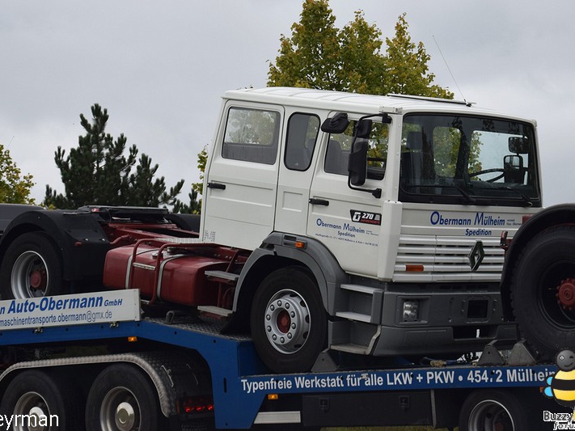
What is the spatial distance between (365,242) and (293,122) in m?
1.42

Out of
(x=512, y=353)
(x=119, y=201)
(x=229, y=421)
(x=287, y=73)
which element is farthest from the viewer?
(x=119, y=201)

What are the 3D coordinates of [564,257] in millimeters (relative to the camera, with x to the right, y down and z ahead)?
(2018, 306, 7862)

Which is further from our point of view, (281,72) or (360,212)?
(281,72)

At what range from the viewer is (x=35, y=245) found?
1119 cm

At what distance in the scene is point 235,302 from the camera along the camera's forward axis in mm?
9550

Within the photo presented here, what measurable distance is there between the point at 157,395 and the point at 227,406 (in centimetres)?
82

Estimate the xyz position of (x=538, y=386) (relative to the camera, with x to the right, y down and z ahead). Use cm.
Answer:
(182, 124, 784)

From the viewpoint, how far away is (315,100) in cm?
941

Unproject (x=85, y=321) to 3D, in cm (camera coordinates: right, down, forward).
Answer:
(-201, 106, 1070)

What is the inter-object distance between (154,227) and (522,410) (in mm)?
5557

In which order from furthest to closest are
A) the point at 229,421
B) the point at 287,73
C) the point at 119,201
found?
the point at 119,201, the point at 287,73, the point at 229,421

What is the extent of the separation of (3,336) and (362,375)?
4.61 m

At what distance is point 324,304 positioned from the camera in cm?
887

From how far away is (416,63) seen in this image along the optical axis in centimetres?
2507

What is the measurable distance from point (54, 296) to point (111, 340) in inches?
28.7

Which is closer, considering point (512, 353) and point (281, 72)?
point (512, 353)

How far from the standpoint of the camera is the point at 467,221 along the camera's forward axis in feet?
29.8

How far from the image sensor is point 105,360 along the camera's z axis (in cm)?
1064

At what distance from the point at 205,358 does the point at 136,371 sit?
33.3 inches

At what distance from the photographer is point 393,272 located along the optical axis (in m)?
8.68

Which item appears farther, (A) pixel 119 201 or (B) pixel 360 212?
(A) pixel 119 201

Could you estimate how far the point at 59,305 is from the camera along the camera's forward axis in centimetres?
1089
